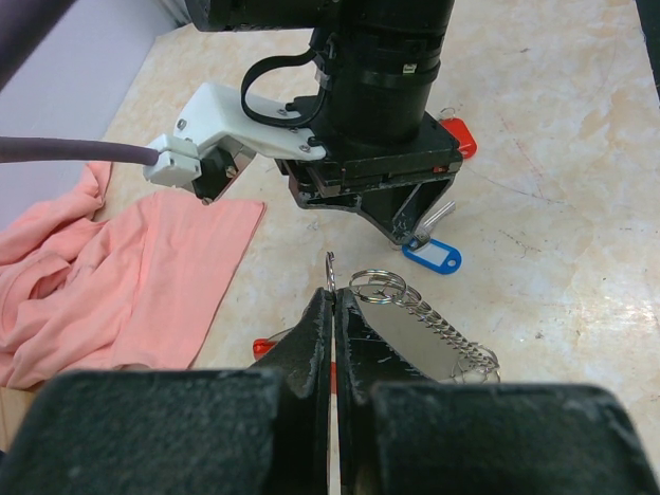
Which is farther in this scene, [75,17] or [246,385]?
[75,17]

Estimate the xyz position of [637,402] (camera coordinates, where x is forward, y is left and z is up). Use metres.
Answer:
(0.217, -0.164, -0.083)

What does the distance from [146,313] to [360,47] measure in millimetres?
322

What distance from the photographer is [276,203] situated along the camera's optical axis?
0.410 m

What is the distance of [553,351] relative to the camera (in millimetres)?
245

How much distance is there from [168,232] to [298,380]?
415 mm

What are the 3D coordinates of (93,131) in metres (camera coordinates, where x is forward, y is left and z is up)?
(0.652, 0.375, 0.184)

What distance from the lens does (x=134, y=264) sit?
44.2cm

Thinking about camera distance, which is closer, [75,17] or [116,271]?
[116,271]

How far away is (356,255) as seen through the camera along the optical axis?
0.340 metres

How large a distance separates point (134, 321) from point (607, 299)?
384 mm

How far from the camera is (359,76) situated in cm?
18.9

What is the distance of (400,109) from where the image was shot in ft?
0.663

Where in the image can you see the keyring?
[443,329]

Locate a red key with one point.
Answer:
(460, 136)

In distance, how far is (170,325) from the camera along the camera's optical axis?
0.383 meters

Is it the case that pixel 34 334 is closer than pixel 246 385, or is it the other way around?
pixel 246 385

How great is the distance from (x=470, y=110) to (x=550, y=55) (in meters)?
0.081

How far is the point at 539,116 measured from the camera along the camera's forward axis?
0.326 meters
